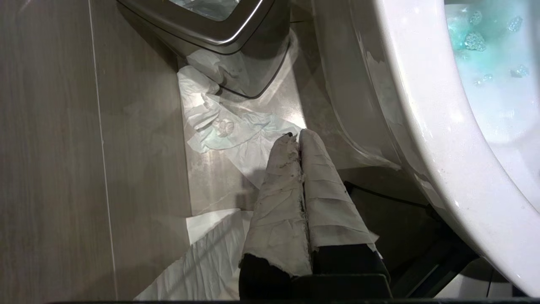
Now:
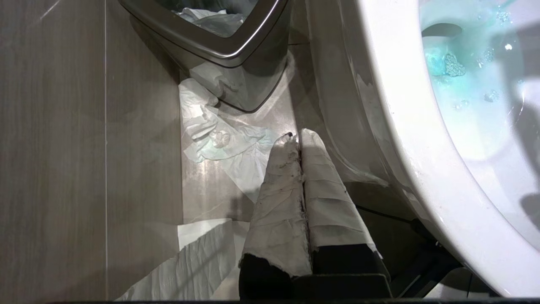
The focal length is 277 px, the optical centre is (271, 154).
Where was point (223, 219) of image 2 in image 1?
[232, 210]
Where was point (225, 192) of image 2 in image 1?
[232, 182]
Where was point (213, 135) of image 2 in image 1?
[216, 124]
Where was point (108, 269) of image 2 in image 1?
[116, 271]
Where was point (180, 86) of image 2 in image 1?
[179, 74]
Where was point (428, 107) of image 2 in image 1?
[453, 93]
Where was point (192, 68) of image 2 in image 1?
[189, 55]
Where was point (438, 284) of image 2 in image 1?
[458, 275]
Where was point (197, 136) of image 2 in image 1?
[200, 126]
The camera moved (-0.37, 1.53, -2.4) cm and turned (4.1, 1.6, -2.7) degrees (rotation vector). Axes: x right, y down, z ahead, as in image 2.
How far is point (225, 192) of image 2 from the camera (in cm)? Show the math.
Match in image 1: (232, 182)
Lens distortion: small
Corrected for the turn = (232, 182) rotated by (-4.1, -1.6, 2.7) degrees = (222, 200)
Shift in y = 200 - 192 = 8 px, too small to triangulate
Depth by eye ≈ 65.5 cm
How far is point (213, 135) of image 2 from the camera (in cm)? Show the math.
Match in image 1: (216, 124)
Lens distortion: small
Corrected for the turn = (216, 124) rotated by (-4.1, -1.6, 2.7) degrees = (209, 141)
Shift in y = 141 - 135 = 6 px, too small to triangulate
Depth by eye ≈ 64.4 cm
